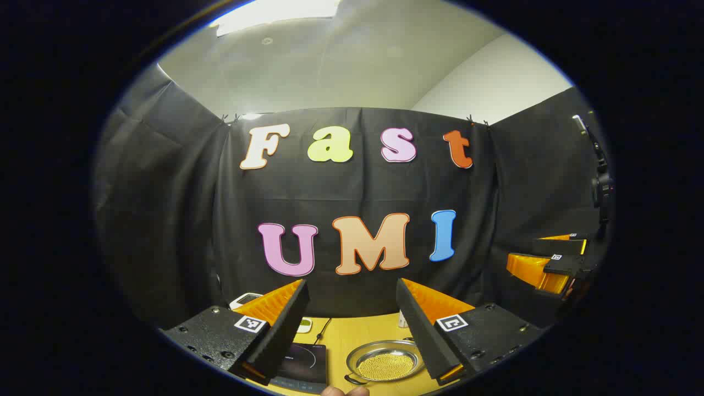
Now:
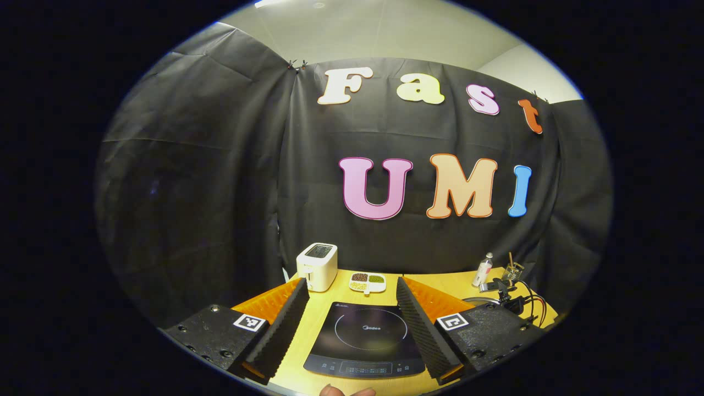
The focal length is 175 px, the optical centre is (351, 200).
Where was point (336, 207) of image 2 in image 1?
[263, 264]
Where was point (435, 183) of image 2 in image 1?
[340, 245]
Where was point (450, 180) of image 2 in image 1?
[355, 240]
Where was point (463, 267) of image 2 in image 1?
[386, 310]
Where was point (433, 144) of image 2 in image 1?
[338, 207]
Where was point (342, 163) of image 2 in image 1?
[260, 228]
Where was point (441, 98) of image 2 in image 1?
[349, 154]
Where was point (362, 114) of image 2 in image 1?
[275, 180]
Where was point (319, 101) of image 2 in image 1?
[241, 165]
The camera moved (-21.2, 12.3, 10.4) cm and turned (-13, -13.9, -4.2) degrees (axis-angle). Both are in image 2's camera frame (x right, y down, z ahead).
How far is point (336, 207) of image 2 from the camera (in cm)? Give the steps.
In image 1: (263, 264)
Lens distortion: too large to triangulate
Estimated depth ~ 79.7 cm
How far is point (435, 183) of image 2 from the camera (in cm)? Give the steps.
In image 1: (340, 245)
Lens distortion: too large to triangulate
Estimated depth ~ 66.9 cm
